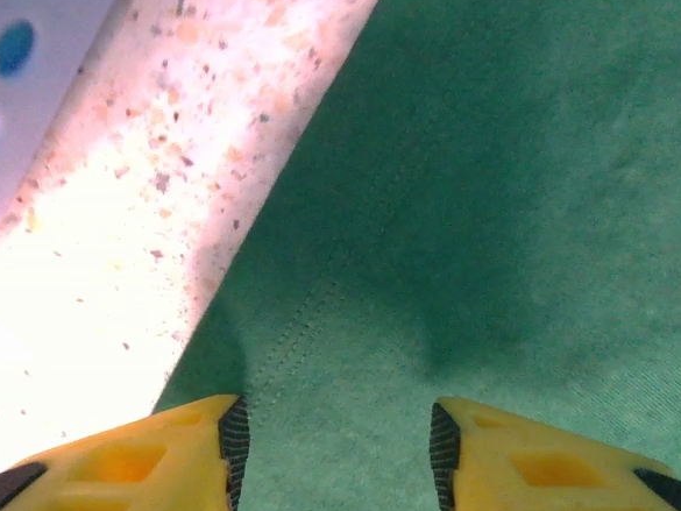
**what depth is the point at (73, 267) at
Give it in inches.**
Looks like 3.7 in.

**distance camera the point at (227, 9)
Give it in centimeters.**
Approximately 8.3 cm.

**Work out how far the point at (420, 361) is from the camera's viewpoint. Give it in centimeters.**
Close to 10.0 cm.

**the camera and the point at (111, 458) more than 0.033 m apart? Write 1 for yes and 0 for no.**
1

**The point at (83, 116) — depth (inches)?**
Roughly 3.4 in.

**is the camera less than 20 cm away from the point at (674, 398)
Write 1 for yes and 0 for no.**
1

